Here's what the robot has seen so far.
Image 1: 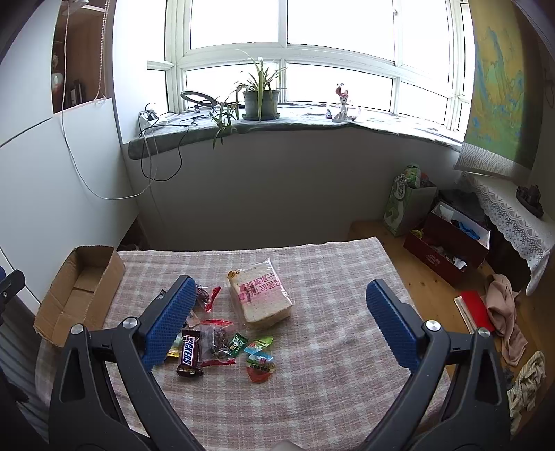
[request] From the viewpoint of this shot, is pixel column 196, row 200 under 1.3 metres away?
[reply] Yes.
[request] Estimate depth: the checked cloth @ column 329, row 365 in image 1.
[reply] Around 0.255 metres.
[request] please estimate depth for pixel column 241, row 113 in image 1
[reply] Around 0.734 metres.
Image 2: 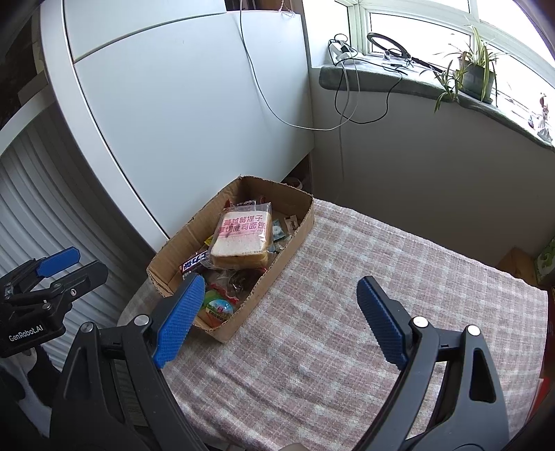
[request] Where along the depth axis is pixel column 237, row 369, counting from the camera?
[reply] Around 0.229 metres.
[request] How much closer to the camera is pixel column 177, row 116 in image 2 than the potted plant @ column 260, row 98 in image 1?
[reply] 0.312 metres.
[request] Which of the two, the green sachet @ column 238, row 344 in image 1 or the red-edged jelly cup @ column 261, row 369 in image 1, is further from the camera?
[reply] The green sachet.
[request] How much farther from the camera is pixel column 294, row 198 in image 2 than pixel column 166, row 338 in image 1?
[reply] 0.290 metres.
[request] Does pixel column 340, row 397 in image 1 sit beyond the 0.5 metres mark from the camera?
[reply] No.
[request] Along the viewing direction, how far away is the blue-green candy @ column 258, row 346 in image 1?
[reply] Around 0.266 metres.
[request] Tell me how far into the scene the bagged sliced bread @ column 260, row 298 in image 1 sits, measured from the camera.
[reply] Around 0.321 metres.
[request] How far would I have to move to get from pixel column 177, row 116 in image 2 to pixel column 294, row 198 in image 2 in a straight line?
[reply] Around 0.254 metres.
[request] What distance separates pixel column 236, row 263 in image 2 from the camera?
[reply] Around 0.281 metres.
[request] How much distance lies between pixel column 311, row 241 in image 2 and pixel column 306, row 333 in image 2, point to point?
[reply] Around 0.155 metres.
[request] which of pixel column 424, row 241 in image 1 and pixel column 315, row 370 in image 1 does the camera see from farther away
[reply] Pixel column 424, row 241 in image 1.
